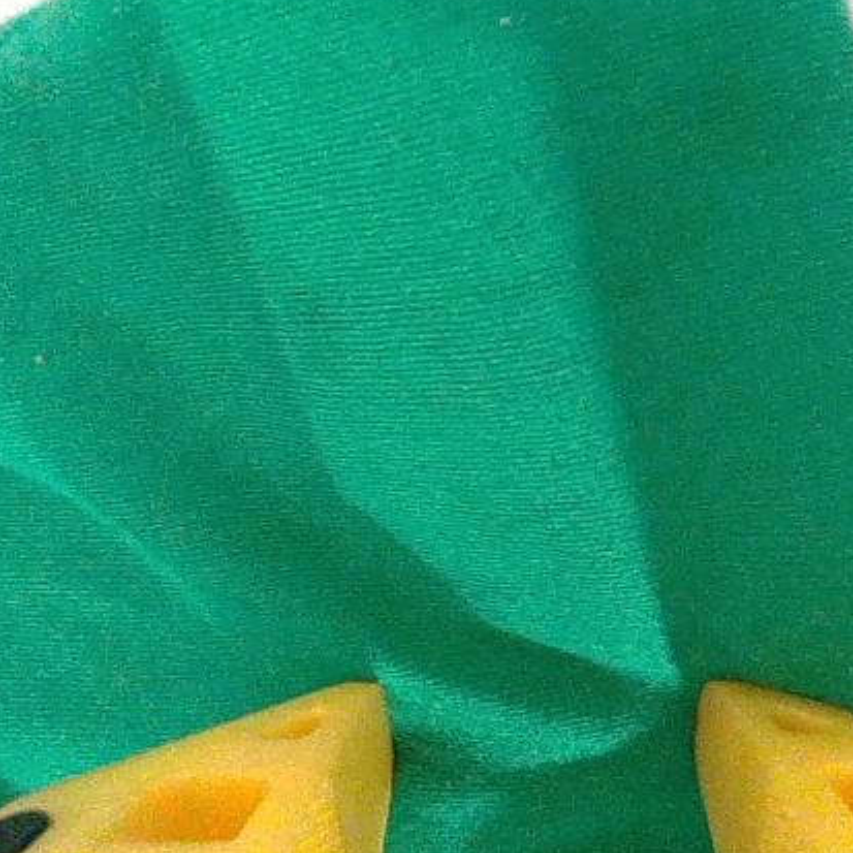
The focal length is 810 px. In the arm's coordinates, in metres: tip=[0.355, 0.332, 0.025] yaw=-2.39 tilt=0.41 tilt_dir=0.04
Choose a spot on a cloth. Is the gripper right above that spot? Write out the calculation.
Cloth: pixel (403, 302)
Spot straight below the gripper: (571, 679)
Error right in the image ≈ -0.017 m
Error up in the image ≈ 0.048 m
Image right, in the arm's axes = (cos(yaw), sin(yaw)) = (cos(-2.39), sin(-2.39)) = (-0.731, -0.683)
Image up, in the arm's axes = (-sin(yaw), cos(yaw)) = (0.683, -0.731)
Move = error right × image right + error up × image up = -0.017 × (-0.731, -0.683) + 0.048 × (0.683, -0.731) = (0.045, -0.023) m
Target = tip + move = (0.355, 0.332) + (0.045, -0.023) = (0.400, 0.309) m
Distance to move = √(0.045² + (-0.023)²) = 0.051 m
Lined up (within 0.02 m)? 0.051 ≥ 0.02, so no
